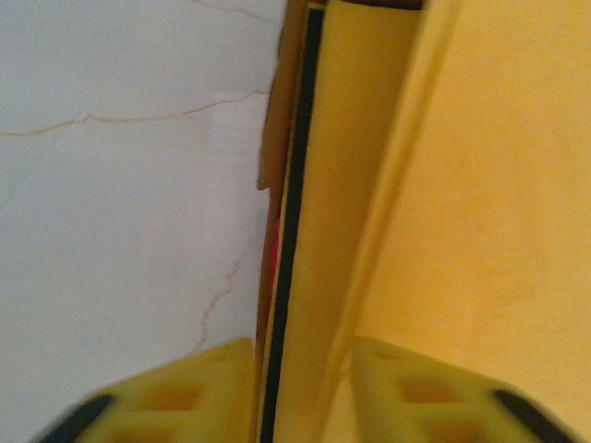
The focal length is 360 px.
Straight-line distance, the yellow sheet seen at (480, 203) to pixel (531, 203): 2 cm.
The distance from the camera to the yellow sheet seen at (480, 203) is 12 cm.
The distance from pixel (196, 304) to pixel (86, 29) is 12 cm.
